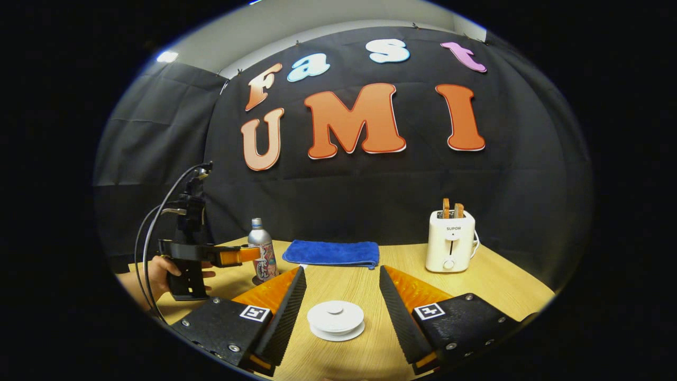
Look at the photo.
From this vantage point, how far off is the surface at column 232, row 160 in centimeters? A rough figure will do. 82
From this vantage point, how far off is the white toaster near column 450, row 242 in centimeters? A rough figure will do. 32
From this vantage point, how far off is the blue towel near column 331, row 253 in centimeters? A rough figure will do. 56
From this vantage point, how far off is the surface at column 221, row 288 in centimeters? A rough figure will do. 30
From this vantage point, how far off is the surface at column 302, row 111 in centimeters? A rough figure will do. 66
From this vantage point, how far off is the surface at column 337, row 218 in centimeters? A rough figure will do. 67
